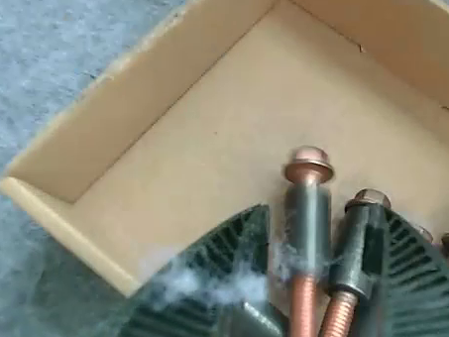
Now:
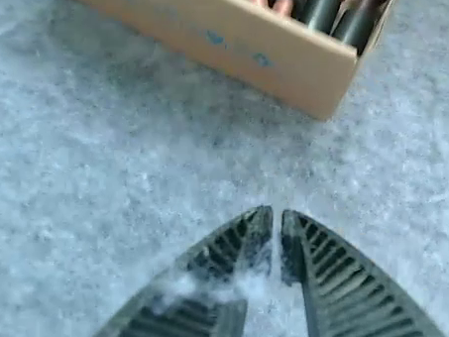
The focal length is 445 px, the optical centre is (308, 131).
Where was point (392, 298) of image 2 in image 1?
on the gripper
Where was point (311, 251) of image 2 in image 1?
on the gripper
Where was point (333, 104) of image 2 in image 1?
out of view
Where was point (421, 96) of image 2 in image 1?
out of view
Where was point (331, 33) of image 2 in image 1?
hidden
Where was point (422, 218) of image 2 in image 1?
out of view
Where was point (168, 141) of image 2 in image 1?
out of view
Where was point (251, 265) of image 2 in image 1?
on the gripper
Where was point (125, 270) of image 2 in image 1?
out of view
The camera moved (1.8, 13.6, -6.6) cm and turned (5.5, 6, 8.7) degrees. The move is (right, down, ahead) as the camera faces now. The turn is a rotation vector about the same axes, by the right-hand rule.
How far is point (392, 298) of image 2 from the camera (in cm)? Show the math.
In image 1: it moves with the camera, so can't triangulate
Depth by eye ≈ 9.1 cm
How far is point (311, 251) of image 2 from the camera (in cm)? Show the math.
In image 1: it moves with the camera, so can't triangulate
Depth by eye ≈ 11.0 cm
